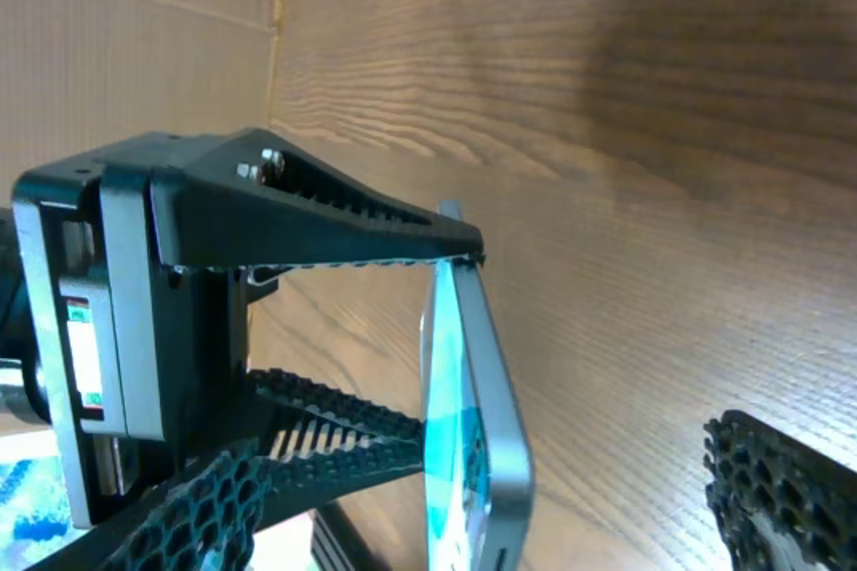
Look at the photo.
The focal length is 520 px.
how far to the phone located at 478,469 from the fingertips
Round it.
Estimated at 1 cm.
